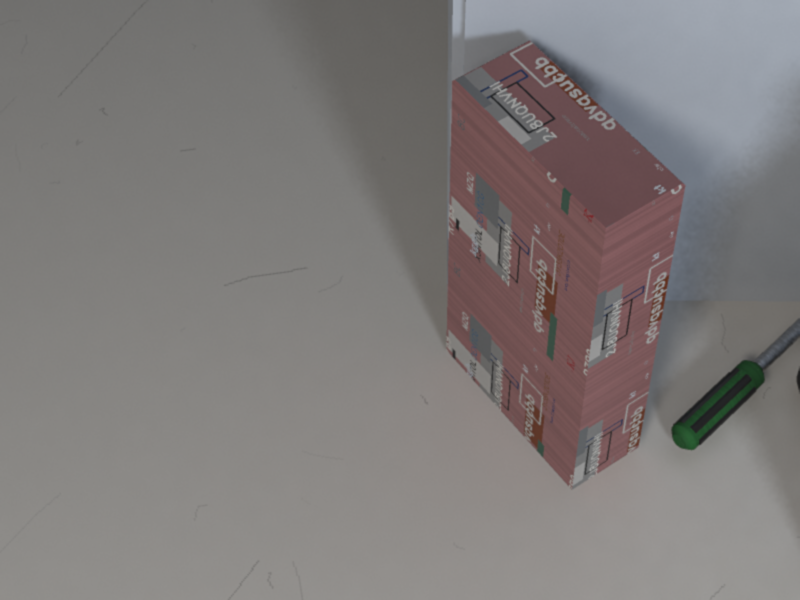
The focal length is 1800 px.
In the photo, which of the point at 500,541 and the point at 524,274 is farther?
the point at 500,541

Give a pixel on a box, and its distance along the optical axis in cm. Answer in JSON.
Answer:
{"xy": [556, 259], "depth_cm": 67.6}

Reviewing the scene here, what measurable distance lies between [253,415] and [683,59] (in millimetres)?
244

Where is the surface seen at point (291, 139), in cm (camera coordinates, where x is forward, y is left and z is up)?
(89.5, 5.4, 8.0)

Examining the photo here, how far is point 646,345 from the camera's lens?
28.23 inches

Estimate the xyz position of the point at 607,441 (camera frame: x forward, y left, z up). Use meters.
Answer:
(0.758, -0.087, -0.059)

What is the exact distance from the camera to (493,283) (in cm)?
73.5

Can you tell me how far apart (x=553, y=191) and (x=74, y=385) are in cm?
26.5

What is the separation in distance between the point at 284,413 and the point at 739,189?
22.0 centimetres

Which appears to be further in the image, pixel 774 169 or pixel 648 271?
pixel 774 169

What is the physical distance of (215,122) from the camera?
90.2 centimetres

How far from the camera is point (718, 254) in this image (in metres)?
0.805

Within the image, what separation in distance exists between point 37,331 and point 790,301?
13.61 inches

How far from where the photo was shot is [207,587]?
0.744 m

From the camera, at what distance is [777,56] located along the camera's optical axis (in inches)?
27.82

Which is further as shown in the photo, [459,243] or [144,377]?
[144,377]

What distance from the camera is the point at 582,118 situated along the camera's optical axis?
664mm

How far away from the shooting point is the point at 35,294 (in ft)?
2.747
